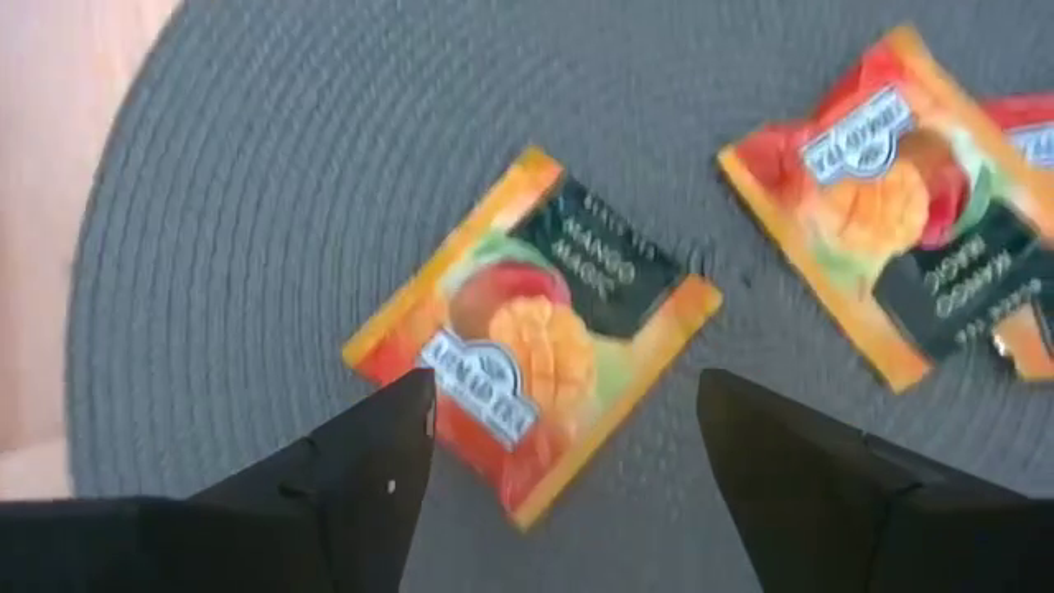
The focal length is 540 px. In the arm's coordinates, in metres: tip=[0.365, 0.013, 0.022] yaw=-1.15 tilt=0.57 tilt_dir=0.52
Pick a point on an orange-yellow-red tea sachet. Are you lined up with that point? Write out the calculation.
Orange-yellow-red tea sachet: at (550, 310)
Spot straight below the gripper: (571, 394)
Gap right in the picture ≈ -0.005 m
Gap up in the picture ≈ 0.022 m
Picture right, in the arm's axes = (cos(yaw), sin(yaw)) = (cos(-1.15), sin(-1.15)) = (0.408, -0.913)
Picture up, in the arm's axes = (-sin(yaw), cos(yaw)) = (0.913, 0.408)
Move = gap right × picture right + gap up × picture up = -0.005 × (0.408, -0.913) + 0.022 × (0.913, 0.408) = (0.018, 0.014) m
Target = tip + move = (0.365, 0.013) + (0.018, 0.014) = (0.383, 0.027) m
Distance to move = √(0.018² + 0.014²) = 0.023 m
Lined up (within 0.02 m)? 0.023 ≥ 0.02, so no
